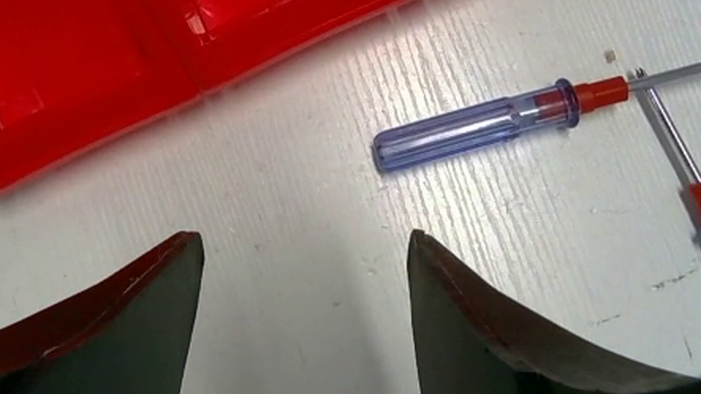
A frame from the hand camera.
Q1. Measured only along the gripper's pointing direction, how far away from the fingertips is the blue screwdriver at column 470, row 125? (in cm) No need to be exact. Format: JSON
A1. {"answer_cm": 12}

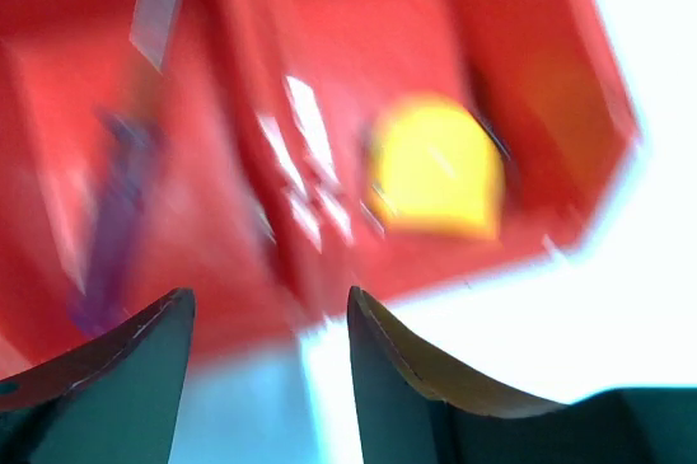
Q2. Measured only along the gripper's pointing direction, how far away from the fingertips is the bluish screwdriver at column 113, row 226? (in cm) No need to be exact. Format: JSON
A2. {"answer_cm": 7}

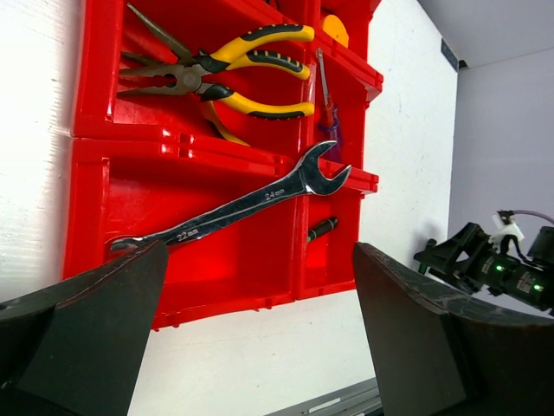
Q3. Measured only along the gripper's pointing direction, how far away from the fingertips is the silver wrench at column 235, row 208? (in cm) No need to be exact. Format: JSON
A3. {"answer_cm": 10}

